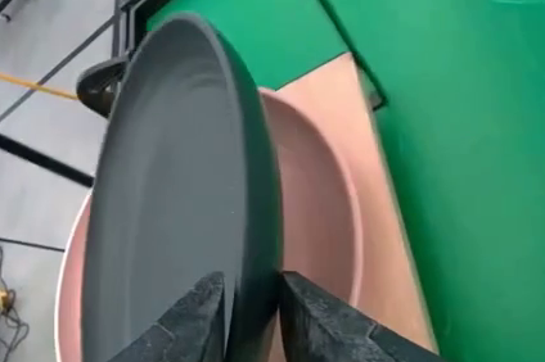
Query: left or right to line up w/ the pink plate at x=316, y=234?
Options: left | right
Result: right
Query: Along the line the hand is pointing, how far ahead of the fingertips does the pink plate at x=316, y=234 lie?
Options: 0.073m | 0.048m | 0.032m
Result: 0.073m
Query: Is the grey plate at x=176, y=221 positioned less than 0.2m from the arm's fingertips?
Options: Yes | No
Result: Yes
